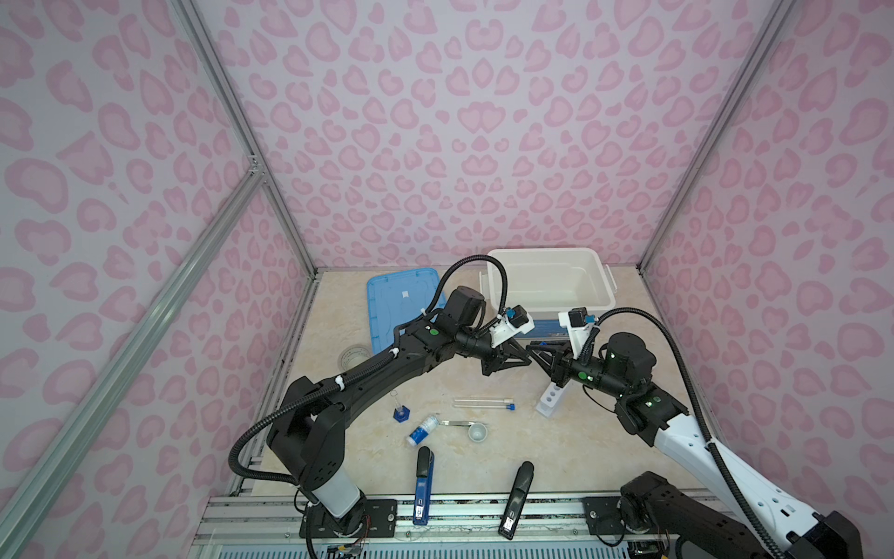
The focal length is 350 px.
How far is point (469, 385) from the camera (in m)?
0.948
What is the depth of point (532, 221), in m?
1.130
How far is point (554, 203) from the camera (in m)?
1.075
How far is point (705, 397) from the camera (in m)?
0.974
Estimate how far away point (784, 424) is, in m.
0.745
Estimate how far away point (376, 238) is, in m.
1.171
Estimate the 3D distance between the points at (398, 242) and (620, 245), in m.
0.763
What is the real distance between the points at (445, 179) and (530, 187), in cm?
25.3
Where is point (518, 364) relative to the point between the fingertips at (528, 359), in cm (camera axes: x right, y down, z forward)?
-2.3, 0.7, -1.2
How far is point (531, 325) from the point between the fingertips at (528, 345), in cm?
8.0
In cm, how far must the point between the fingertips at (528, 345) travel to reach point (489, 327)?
13.0
